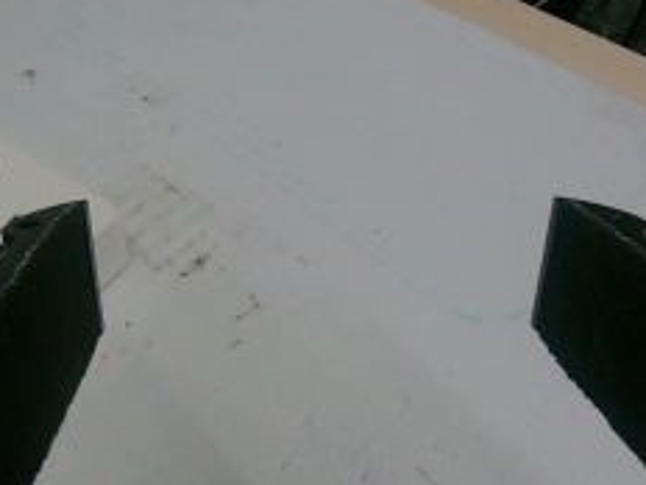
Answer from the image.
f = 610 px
(1) So which is further, pixel [59, 54] or pixel [346, 341]?
Solution: Pixel [59, 54]
(2) Pixel [79, 464] — depth in cm?
Solution: 20.1 cm
(3) If you stretched a string from pixel [193, 185] straight to pixel [68, 151], how long would it be in cm?
Solution: 7.1 cm
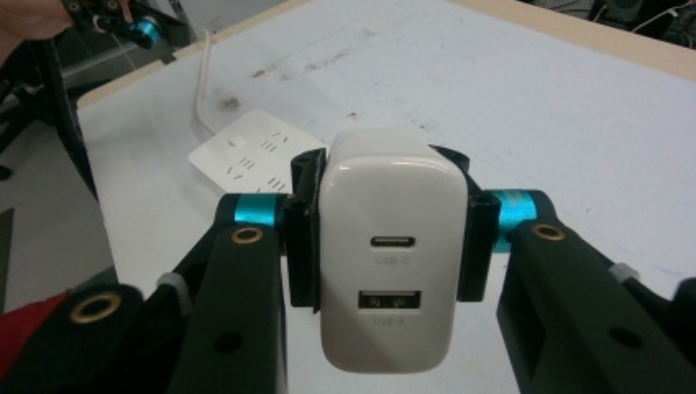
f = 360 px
(4) So which is further, pixel [632, 94] or pixel [381, 268]?
Solution: Pixel [632, 94]
(5) The white USB charger at [391, 253] — depth in cm?
Solution: 8.5 cm
(6) If you stretched a string from pixel [631, 242] straight to the white USB charger at [391, 253], how long would it be in cm?
Solution: 23.4 cm
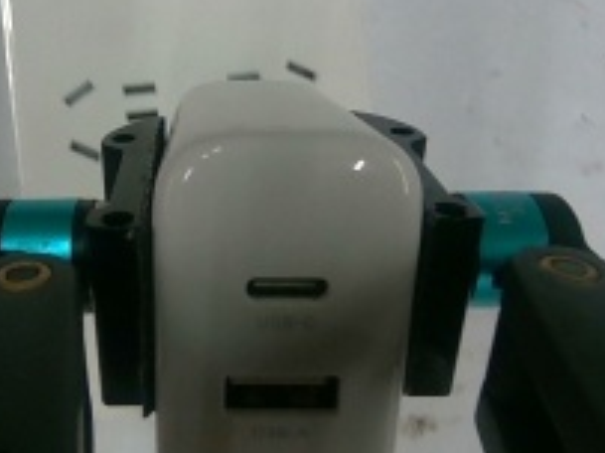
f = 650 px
(7) So which is further, the white charger at [281, 311] or pixel [537, 7]?
Solution: Pixel [537, 7]
(8) Pixel [338, 180] — depth in cm?
Solution: 8.2 cm
(9) If you stretched a string from pixel [335, 135] straight to the white charger at [281, 311], how long would it be in cm?
Solution: 2.4 cm
